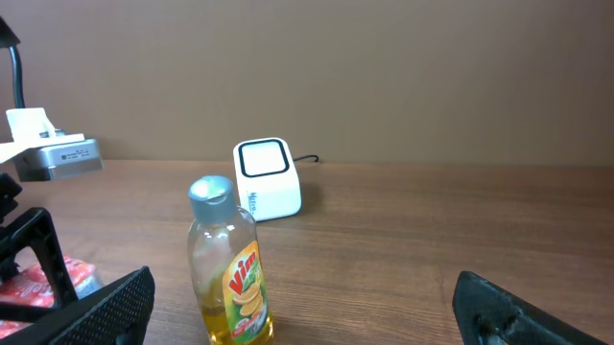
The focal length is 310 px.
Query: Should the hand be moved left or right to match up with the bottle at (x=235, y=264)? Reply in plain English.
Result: With respect to the fingers, the bottle at (x=235, y=264) is located on the left.
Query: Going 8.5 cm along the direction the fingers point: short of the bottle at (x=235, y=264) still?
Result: yep
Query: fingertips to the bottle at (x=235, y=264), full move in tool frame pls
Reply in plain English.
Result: Measured from the fingertips in the end effector's frame, the bottle at (x=235, y=264) lies 5.2 cm left, 9.0 cm down and 11.2 cm forward.
